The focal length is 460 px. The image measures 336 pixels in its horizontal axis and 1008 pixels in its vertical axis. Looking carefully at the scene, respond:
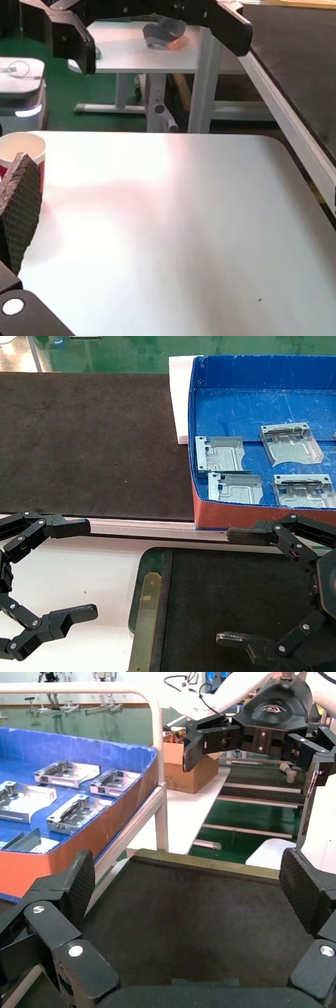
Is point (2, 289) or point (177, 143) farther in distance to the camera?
point (177, 143)

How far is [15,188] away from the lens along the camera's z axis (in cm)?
12.5

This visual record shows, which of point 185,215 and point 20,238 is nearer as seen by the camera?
point 20,238

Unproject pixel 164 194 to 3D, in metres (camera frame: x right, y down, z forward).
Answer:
(-0.007, 0.044, 0.764)

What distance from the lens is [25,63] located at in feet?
7.88

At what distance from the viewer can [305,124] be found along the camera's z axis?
1.935 feet

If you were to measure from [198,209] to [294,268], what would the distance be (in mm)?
171

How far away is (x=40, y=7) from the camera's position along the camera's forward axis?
260 millimetres

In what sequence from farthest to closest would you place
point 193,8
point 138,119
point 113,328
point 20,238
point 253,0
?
point 138,119
point 253,0
point 113,328
point 193,8
point 20,238

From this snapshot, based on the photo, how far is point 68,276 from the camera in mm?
619

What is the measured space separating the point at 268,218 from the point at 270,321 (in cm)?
18.9

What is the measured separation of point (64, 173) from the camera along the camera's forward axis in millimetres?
796

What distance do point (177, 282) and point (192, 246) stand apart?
0.226 ft

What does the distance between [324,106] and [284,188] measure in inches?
7.96

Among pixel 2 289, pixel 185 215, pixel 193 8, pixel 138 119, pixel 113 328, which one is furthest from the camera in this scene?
pixel 138 119

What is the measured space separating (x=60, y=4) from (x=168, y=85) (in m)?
1.38

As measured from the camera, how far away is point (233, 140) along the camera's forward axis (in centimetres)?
90.7

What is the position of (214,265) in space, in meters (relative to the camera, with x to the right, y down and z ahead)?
(0.063, 0.135, 0.650)

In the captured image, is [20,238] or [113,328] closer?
[20,238]

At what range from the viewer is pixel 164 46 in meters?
1.54

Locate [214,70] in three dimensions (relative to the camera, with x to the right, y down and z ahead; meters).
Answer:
(0.114, -0.244, 1.141)

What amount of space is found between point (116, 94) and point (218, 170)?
5.835 ft

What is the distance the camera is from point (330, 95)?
0.65 meters
